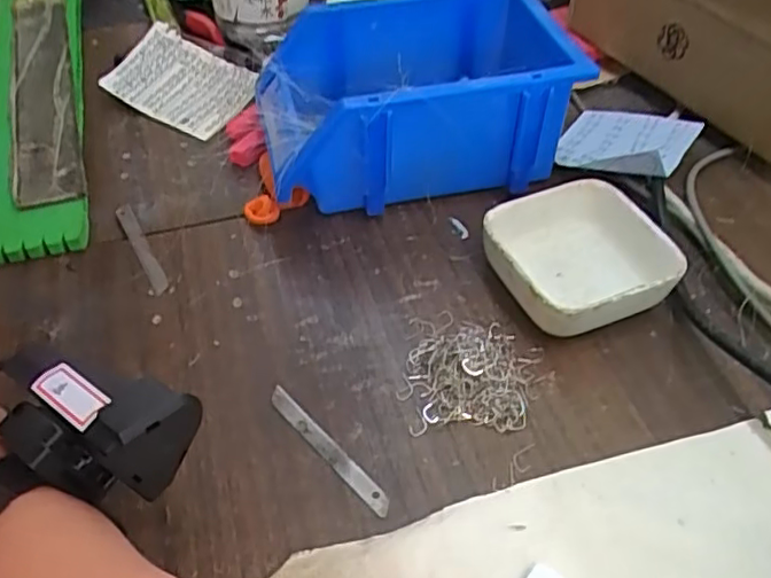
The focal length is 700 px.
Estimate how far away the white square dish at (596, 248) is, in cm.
37.5
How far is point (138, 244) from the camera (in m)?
0.403
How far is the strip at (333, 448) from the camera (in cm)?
32.2
